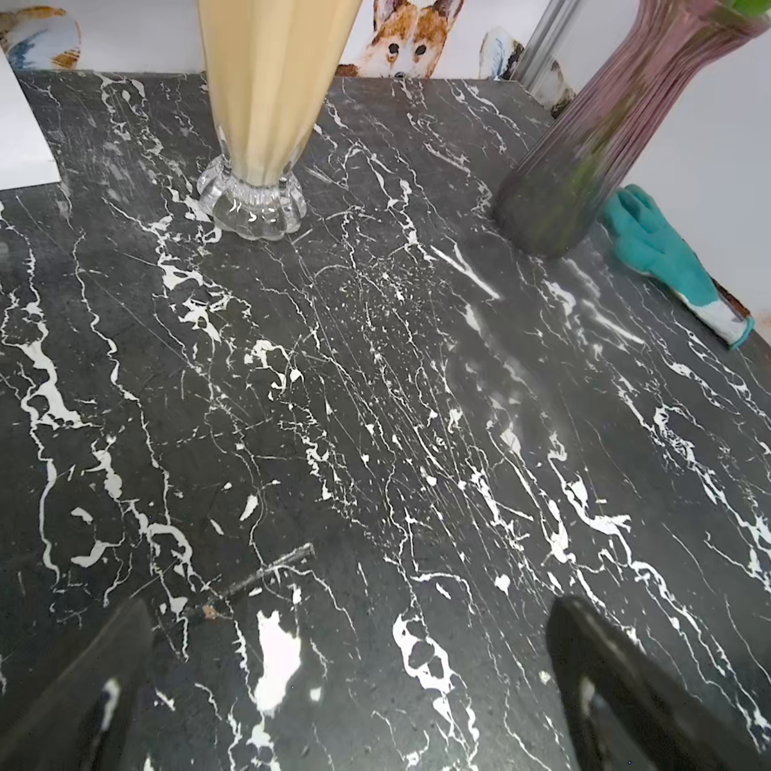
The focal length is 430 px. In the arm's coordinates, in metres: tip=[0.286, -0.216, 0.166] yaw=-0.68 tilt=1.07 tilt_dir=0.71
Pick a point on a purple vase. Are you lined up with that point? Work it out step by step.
Purple vase: pixel (552, 194)
Where the gripper would land, going straight down: (260, 651)
Gap right in the picture ≈ 0.229 m
Gap up in the picture ≈ 0.353 m
Picture right, in the arm's axes = (cos(yaw), sin(yaw)) = (cos(-0.68), sin(-0.68)) = (0.778, -0.629)
Picture up, in the arm's axes = (-sin(yaw), cos(yaw)) = (0.629, 0.778)
Move = gap right × picture right + gap up × picture up = 0.229 × (0.778, -0.629) + 0.353 × (0.629, 0.778) = (0.400, 0.131) m
New position = tip + move = (0.286, -0.216) + (0.400, 0.131) = (0.686, -0.085) m
Length of the move = √(0.400² + 0.131²) = 0.421 m
Lined up (within 0.02 m)? 0.421 ≥ 0.02, so no
